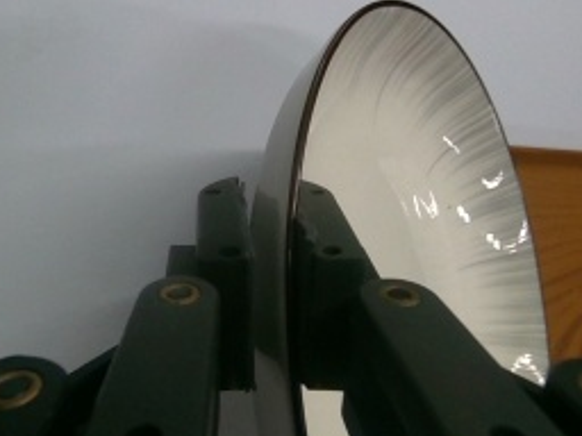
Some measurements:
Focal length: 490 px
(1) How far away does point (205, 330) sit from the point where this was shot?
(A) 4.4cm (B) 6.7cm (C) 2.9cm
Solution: (B) 6.7cm
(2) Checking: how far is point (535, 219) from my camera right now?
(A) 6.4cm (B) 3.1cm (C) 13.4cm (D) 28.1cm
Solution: (D) 28.1cm
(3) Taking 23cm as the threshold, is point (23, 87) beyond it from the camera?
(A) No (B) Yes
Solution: (A) No
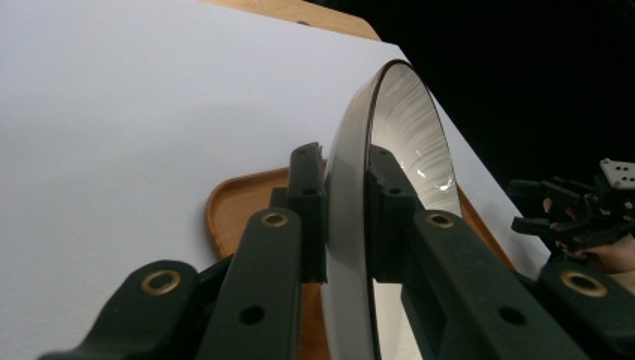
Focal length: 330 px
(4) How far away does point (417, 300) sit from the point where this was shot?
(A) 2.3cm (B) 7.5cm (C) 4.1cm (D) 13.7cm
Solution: (B) 7.5cm
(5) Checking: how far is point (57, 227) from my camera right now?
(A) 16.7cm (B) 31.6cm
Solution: (A) 16.7cm
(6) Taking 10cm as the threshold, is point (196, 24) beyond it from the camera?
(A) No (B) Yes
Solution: (B) Yes
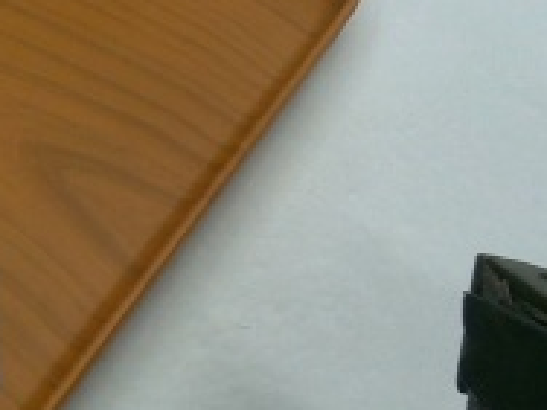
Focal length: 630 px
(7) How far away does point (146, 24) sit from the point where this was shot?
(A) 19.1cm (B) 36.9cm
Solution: (A) 19.1cm
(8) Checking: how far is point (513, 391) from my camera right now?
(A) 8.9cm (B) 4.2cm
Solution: (A) 8.9cm
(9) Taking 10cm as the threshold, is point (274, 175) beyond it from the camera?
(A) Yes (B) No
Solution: (A) Yes
